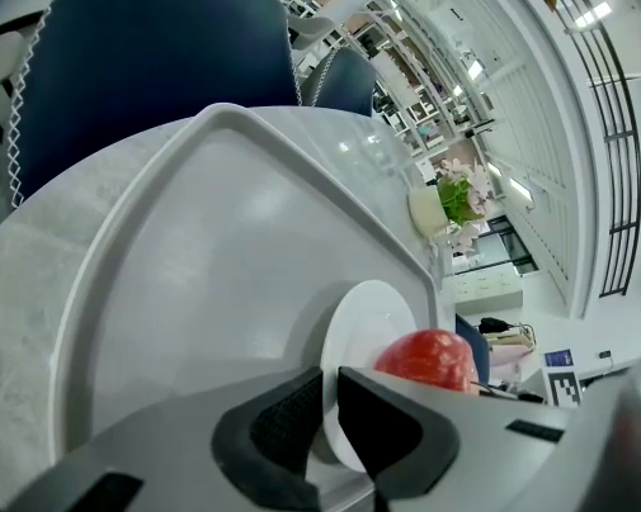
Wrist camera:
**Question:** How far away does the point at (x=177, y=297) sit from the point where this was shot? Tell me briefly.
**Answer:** Somewhere near 81 mm.

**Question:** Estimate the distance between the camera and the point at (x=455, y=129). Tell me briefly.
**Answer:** Somewhere near 1681 mm.

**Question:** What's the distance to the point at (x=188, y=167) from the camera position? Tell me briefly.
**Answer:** 101 mm from the camera.

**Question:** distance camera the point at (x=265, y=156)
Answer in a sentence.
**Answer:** That's 145 mm.

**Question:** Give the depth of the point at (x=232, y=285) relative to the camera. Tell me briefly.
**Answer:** Approximately 102 mm.

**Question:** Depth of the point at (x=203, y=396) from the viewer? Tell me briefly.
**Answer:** Roughly 71 mm.

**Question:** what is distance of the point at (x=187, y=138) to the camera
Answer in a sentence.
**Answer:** The depth is 92 mm.

